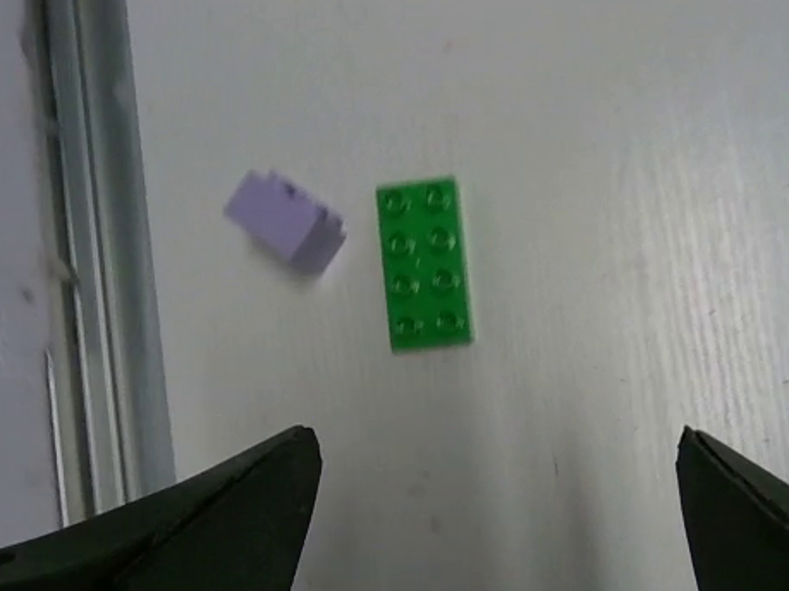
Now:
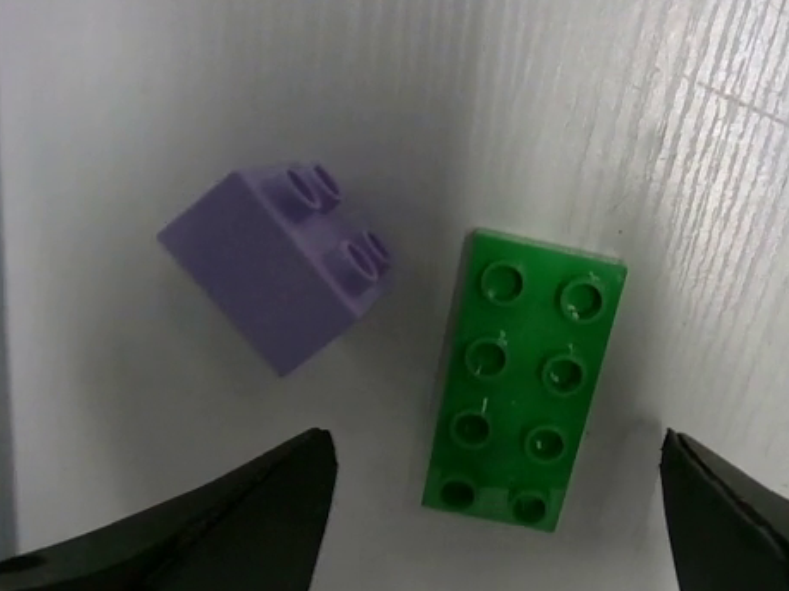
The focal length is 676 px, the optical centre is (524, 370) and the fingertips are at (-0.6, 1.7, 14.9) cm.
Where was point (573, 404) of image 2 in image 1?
[451, 252]
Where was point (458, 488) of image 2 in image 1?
[407, 325]
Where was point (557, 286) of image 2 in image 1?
[424, 196]
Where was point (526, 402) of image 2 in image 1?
[425, 260]
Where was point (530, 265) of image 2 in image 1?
[407, 190]
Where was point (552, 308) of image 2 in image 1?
[423, 207]
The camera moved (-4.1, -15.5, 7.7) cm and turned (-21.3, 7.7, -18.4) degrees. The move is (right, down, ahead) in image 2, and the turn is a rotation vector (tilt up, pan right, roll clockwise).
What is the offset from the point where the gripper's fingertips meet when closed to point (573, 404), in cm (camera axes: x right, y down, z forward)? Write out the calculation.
Match in image 1: (451, 252)
Lens distortion: small
With the camera's turn undone = (451, 252) rotated by (21.3, -7.7, 18.4) degrees = (433, -79)
Parallax in y = -79 - 404 = -483 px
Pixels from centre = -79 - 370 = -449 px
Depth = (focal length * move down - pixels from centre * move ahead) / parallax = (676 * (-15.5) - (-449) * 7.7) / (-483) = (-10478 - (-3457.3)) / (-483) = -7020.7 / (-483) = 14.5 cm
Right of the camera = (x - centre x) * depth / focal length = (573 - 524) * 14.5 / 676 = 1.1 cm
Down from the camera = (y - centre y) * depth / focal length = (404 - 370) * 14.5 / 676 = 0.7 cm
Offset = (right, down, depth) - fingertips = (1.1, 0.7, 14.5) - (-0.6, 1.7, 14.9) = (1.7, -1.0, -0.4) cm
Would closing now pinch that exact spot? maybe
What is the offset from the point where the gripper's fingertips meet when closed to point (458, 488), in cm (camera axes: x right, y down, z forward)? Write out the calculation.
Match in image 1: (407, 325)
Lens distortion: small
With the camera's turn undone = (407, 325) rotated by (21.3, -7.7, 18.4) degrees = (360, -7)
Parallax in y = -7 - 488 = -495 px
Pixels from centre = -7 - 370 = -377 px
Depth = (focal length * move down - pixels from centre * move ahead) / parallax = (676 * (-15.5) - (-377) * 7.7) / (-495) = (-10478 - (-2902.9)) / (-495) = -7575.1 / (-495) = 15.3 cm
Right of the camera = (x - centre x) * depth / focal length = (458 - 524) * 15.3 / 676 = -1.5 cm
Down from the camera = (y - centre y) * depth / focal length = (488 - 370) * 15.3 / 676 = 2.7 cm
Offset = (right, down, depth) - fingertips = (-1.5, 2.7, 15.3) - (-0.6, 1.7, 14.9) = (-0.9, 1.0, 0.4) cm
Would closing now pinch that exact spot? maybe
